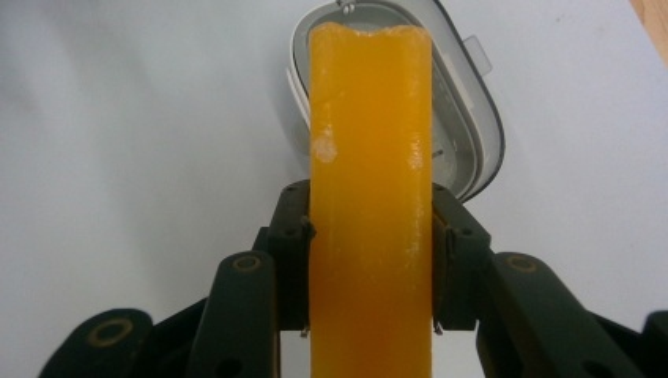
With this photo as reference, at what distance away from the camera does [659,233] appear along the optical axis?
0.222m

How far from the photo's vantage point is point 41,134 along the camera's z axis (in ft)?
0.702

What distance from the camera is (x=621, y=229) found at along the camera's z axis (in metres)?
0.221

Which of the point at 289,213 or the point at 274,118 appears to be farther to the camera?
the point at 274,118

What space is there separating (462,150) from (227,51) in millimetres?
161

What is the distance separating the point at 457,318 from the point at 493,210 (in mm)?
161

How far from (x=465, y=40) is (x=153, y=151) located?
21.8 centimetres

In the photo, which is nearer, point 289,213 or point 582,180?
point 289,213

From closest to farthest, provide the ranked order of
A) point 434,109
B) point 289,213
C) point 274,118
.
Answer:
point 289,213 → point 434,109 → point 274,118

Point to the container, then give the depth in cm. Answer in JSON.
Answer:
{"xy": [473, 134], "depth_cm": 18.4}

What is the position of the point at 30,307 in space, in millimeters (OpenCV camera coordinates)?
(-181, 71, 203)

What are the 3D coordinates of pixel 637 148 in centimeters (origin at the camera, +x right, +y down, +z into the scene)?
(20.4, -2.7, 22.8)

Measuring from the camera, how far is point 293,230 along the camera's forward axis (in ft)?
0.252

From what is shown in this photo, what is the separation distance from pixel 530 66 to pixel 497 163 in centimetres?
10.1

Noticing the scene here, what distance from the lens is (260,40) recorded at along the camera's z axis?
226mm

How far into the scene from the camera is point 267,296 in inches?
2.40

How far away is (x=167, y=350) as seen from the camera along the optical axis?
0.062m

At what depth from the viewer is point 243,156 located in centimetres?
21.8

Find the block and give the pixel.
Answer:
(371, 196)
